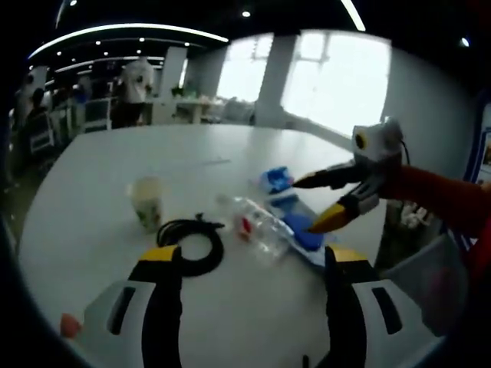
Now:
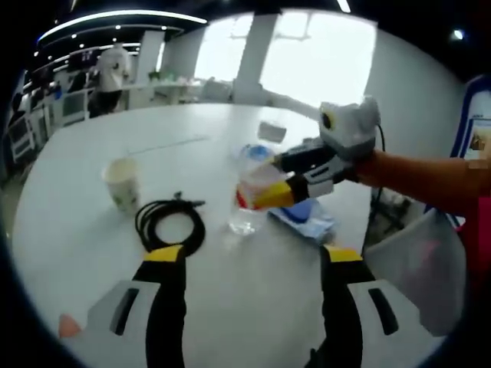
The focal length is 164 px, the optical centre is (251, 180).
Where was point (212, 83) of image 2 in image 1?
[234, 102]
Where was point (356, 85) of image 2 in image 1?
[374, 107]
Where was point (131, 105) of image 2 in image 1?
[154, 119]
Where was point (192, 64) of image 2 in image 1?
[215, 82]
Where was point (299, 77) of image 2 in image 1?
[319, 100]
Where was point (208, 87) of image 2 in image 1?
[230, 106]
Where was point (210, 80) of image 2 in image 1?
[232, 99]
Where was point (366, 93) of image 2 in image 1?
[384, 114]
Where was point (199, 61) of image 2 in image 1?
[221, 80]
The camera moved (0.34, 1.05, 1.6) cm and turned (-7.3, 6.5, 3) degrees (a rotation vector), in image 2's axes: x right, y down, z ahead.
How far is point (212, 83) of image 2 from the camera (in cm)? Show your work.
Same point in image 1: (234, 102)
Lens distortion: too large to triangulate
Estimated depth: about 226.3 cm
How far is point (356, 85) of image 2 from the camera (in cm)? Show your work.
Same point in image 1: (374, 107)
Lens distortion: too large to triangulate
Estimated depth: about 159.9 cm
